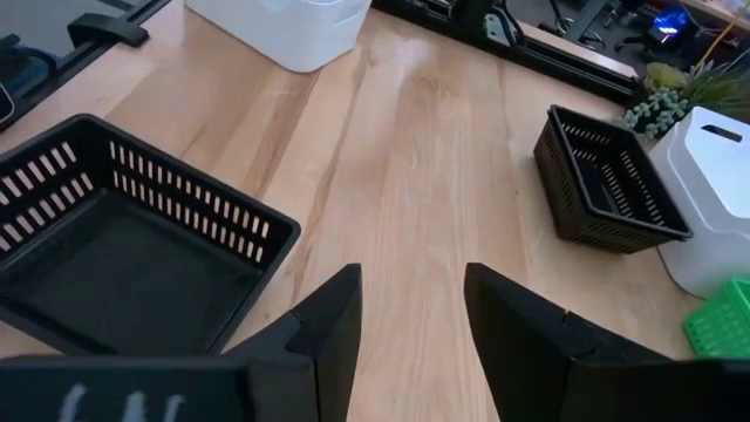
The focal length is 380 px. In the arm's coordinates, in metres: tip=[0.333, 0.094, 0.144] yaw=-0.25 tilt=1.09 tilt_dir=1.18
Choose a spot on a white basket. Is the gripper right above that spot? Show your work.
White basket: pixel (701, 160)
Going straight down, the gripper lands at: (331, 408)
Gap right in the picture ≈ 0.346 m
Gap up in the picture ≈ 0.233 m
Picture right, in the arm's axes = (cos(yaw), sin(yaw)) = (cos(-0.25), sin(-0.25)) = (0.969, -0.247)
Picture up, in the arm's axes = (-sin(yaw), cos(yaw)) = (0.247, 0.969)
Move = gap right × picture right + gap up × picture up = 0.346 × (0.969, -0.247) + 0.233 × (0.247, 0.969) = (0.393, 0.140) m
New position = tip + move = (0.333, 0.094) + (0.393, 0.140) = (0.726, 0.234) m
Length of the move = √(0.393² + 0.140²) = 0.417 m
Lined up (within 0.02 m)? 0.417 ≥ 0.02, so no
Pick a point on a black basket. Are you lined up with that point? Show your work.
Black basket: pixel (594, 148)
Going straight down, the gripper lands at: (331, 408)
Gap right in the picture ≈ 0.279 m
Gap up in the picture ≈ 0.284 m
Picture right, in the arm's axes = (cos(yaw), sin(yaw)) = (cos(-0.25), sin(-0.25)) = (0.969, -0.247)
Picture up, in the arm's axes = (-sin(yaw), cos(yaw)) = (0.247, 0.969)
Move = gap right × picture right + gap up × picture up = 0.279 × (0.969, -0.247) + 0.284 × (0.247, 0.969) = (0.340, 0.206) m
New position = tip + move = (0.333, 0.094) + (0.340, 0.206) = (0.673, 0.300) m
Length of the move = √(0.340² + 0.206²) = 0.398 m
Lined up (within 0.02 m)? 0.398 ≥ 0.02, so no
